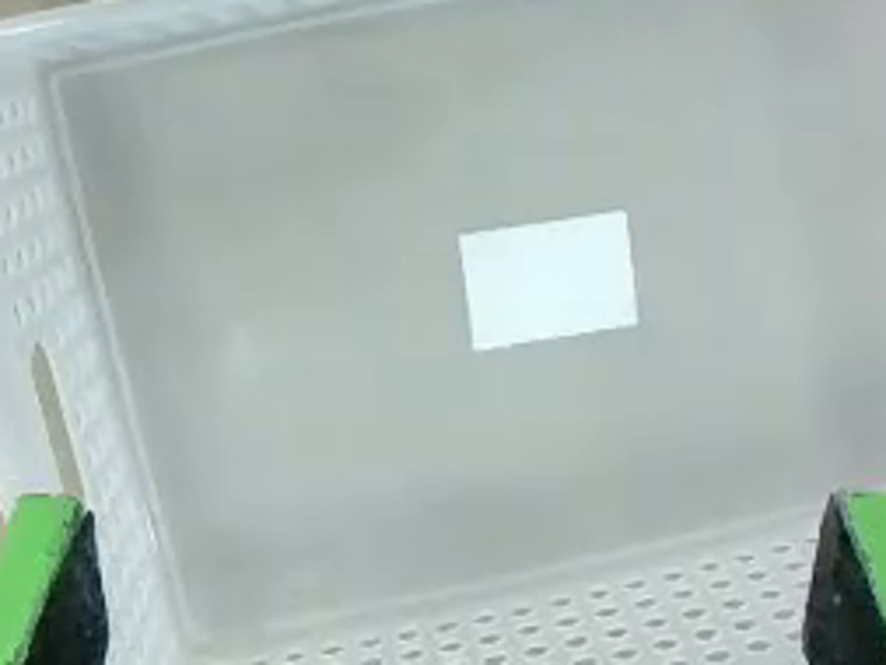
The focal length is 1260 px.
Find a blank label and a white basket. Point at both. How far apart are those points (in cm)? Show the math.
Blank label: at (534, 278), depth ≈ 37.5 cm
White basket: at (404, 554), depth ≈ 38.6 cm
Difference across the image ≈ 9.6 cm
Depth difference = 38.6 − 37.5 = 1.1 cm
Distance = √(difference across the image² + depth difference²) = √(9.6² + 1.1²) = 9.7 cm
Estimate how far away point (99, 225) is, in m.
0.363
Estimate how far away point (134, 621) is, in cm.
35.5
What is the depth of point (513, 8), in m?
0.362
